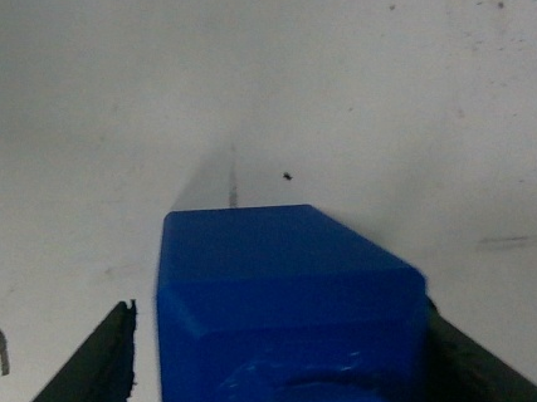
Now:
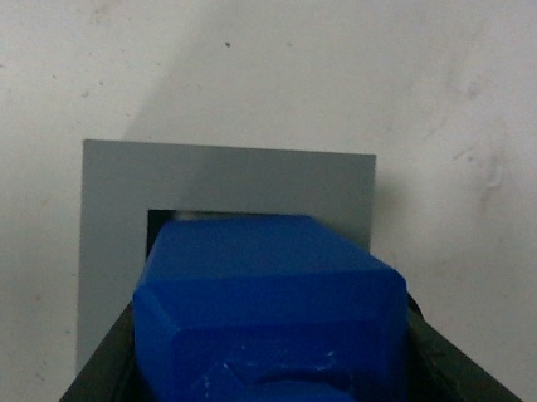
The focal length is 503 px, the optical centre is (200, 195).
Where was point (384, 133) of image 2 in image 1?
out of view
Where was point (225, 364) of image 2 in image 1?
on the gripper
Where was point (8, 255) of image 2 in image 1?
out of view
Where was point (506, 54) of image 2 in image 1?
out of view
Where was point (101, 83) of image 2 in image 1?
out of view
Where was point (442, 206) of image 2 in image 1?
out of view
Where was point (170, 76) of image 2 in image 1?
out of view
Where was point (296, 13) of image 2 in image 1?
out of view
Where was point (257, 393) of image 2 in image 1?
on the gripper
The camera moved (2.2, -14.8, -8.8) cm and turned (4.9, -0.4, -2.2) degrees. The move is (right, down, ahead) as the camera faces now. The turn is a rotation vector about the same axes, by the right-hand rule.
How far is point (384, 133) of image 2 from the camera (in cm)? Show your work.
Same point in image 1: out of view, so can't triangulate
Depth by eye ≈ 23.6 cm
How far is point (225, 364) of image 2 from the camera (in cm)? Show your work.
Same point in image 1: it moves with the camera, so can't triangulate
Depth by eye ≈ 7.3 cm
